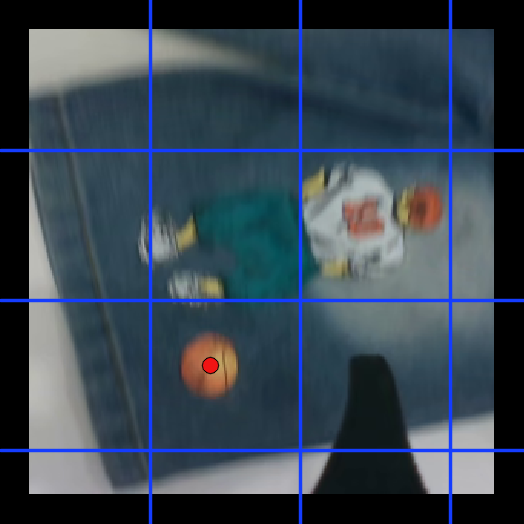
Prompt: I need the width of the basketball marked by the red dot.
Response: approximately 2.3 centimeters

